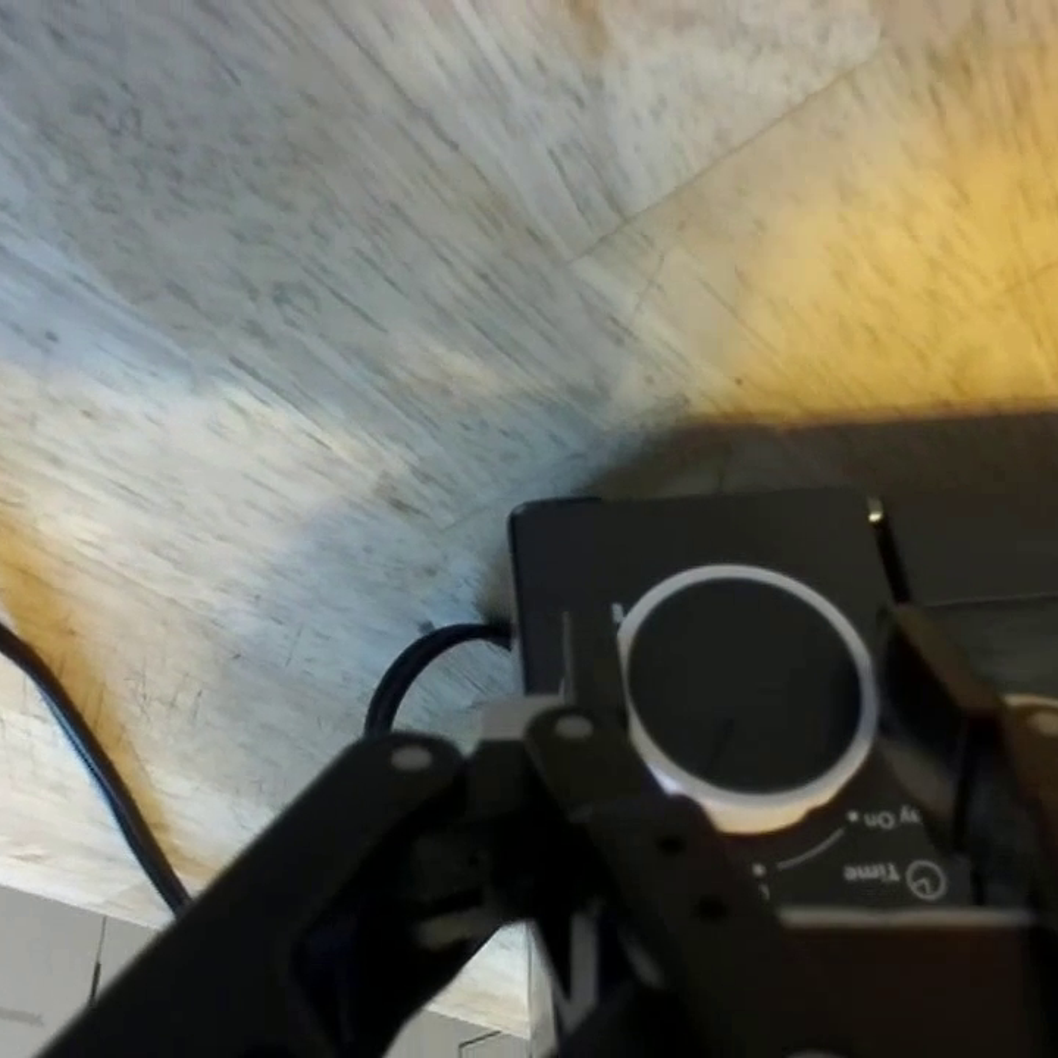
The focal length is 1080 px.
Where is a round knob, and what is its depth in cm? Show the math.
Position in the image: (753, 703)
Edge pixels: (733, 567), (768, 829)
Size in the image = √((768 - 733)² + (829 - 567)²) = 264 px
Physical size ≈ 4.7 cm
Distance = focal length × physical size / size in the image = 1080 × 4.7 / 264 = 19.2 cm
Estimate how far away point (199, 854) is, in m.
0.379
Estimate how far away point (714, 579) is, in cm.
19.2
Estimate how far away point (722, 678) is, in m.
0.181
